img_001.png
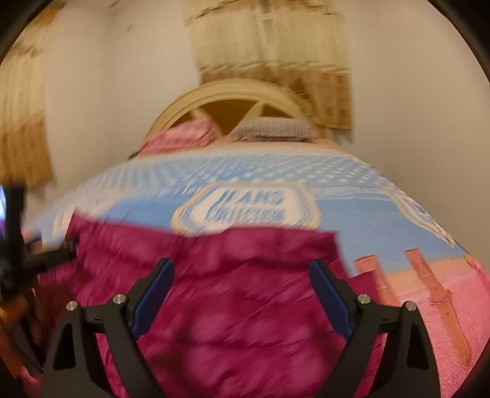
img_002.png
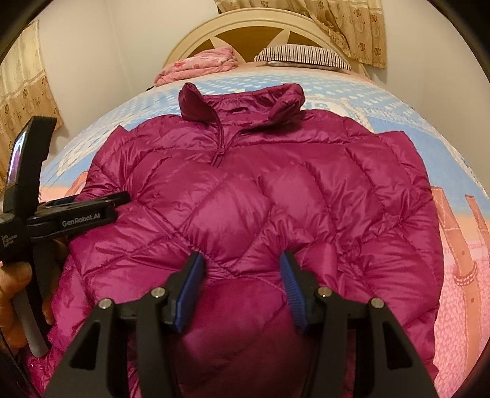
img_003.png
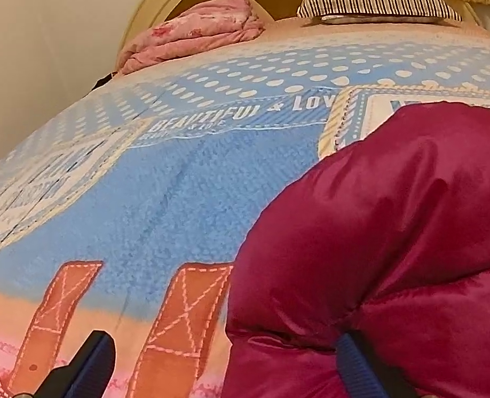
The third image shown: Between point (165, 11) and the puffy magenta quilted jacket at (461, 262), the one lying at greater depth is point (165, 11).
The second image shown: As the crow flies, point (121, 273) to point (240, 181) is 10.6 cm.
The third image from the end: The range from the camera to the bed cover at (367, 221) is 35.2 cm.
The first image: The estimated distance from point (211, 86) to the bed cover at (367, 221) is 162.3 cm.
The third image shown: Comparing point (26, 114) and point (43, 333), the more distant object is point (26, 114).
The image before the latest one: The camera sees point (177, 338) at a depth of 6.7 cm.
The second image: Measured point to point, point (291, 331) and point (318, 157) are 13.8 cm apart.
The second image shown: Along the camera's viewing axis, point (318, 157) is 15.1 cm out.
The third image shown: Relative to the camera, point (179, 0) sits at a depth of 141.4 cm.
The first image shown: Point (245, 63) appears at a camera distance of 129.6 cm.
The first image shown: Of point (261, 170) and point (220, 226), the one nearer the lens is point (220, 226).
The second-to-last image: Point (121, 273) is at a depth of 9.6 cm.
